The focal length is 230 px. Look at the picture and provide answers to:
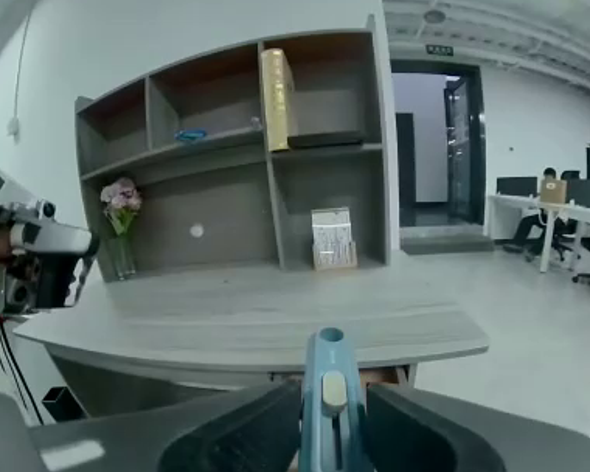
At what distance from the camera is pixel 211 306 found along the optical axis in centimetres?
42.8

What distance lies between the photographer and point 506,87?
2.262m

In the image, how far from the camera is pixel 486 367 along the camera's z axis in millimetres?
840

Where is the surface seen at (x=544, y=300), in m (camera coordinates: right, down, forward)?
(2.022, 0.472, 1.227)

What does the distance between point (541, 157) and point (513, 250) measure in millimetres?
1520

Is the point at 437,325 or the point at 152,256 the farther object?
the point at 152,256

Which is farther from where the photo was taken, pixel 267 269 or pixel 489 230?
pixel 489 230

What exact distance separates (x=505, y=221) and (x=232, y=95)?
3701 mm

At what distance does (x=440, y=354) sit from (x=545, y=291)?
2.345 m

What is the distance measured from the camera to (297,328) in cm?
31.7

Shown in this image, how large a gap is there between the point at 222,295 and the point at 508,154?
12.785ft

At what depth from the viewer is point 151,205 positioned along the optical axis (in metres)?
0.753

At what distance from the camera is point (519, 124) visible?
2.308 m

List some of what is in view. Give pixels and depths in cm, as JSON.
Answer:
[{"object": "blue utility knife", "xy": [333, 427], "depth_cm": 8.5}]

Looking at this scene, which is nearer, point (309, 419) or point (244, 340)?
point (309, 419)

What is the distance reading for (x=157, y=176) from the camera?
707 millimetres

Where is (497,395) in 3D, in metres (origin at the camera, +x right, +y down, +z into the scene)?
(0.894, 0.703, 0.663)

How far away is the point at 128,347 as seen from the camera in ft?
1.021
